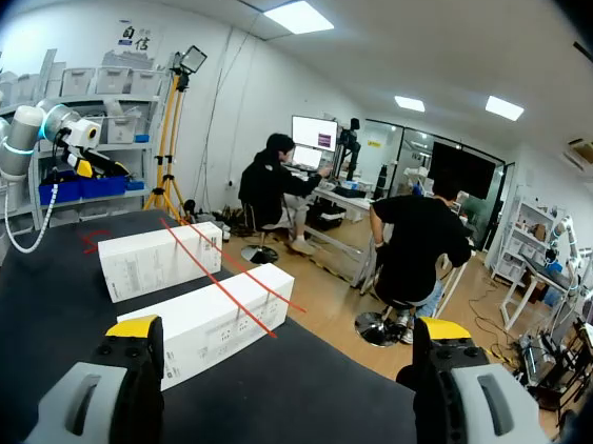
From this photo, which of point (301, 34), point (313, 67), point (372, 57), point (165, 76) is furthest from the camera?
point (313, 67)

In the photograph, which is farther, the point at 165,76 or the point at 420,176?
the point at 420,176

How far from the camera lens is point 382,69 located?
2.640m

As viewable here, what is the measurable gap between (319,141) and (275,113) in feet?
4.122

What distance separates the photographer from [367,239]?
3.325 m

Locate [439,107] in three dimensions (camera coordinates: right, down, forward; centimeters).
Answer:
(277.3, -219.8, 320.3)

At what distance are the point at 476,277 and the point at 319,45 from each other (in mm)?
4236

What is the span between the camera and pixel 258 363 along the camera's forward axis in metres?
0.301

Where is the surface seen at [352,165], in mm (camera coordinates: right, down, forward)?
(854, -859, 3246)

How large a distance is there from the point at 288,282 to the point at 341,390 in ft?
0.677

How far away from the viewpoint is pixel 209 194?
276.5cm

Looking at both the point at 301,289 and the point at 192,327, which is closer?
the point at 192,327

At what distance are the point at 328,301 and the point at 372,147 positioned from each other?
491.4 centimetres

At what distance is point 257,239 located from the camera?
8.151 ft

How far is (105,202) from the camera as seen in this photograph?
5.201 feet

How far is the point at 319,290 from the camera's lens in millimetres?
1817

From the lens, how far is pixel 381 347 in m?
1.272

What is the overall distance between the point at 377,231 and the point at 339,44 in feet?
8.470

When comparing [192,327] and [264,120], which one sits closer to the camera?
[192,327]

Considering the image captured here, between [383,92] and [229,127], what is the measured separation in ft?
10.246

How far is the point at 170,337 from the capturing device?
0.640ft

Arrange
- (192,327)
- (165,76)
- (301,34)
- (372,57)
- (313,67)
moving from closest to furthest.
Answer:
(192,327) < (165,76) < (301,34) < (372,57) < (313,67)

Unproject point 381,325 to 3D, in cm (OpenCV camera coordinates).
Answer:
(64.6, 77.4, 145.2)
